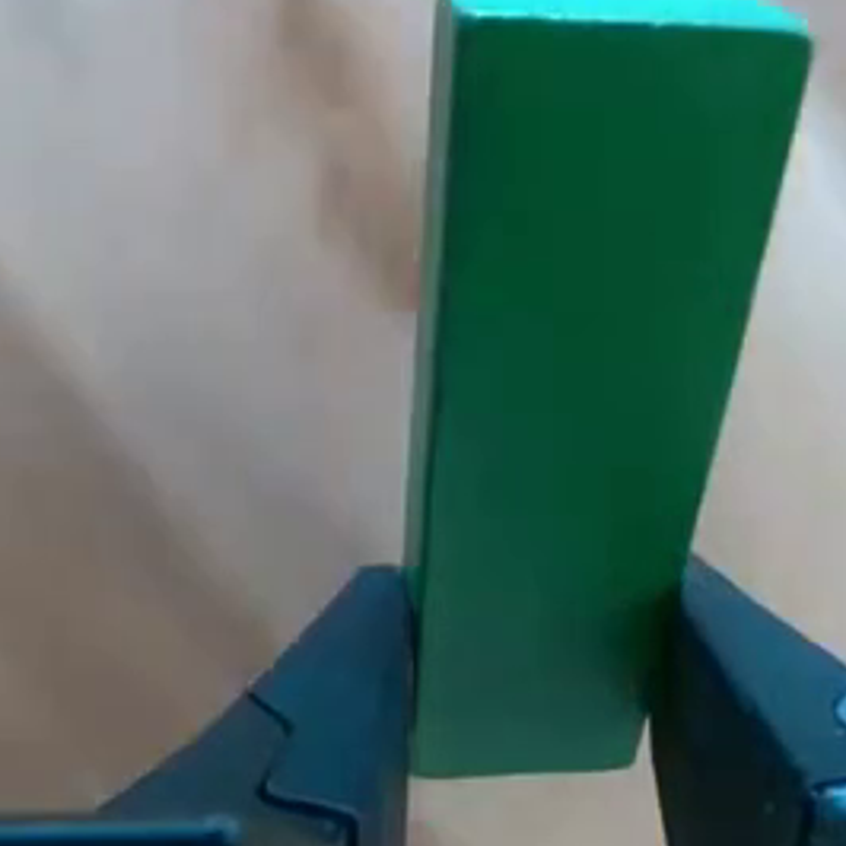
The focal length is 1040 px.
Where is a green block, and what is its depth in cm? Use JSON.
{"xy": [615, 87], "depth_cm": 6.8}
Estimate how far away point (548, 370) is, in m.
0.079
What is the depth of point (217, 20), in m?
0.118
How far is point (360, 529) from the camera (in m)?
0.124
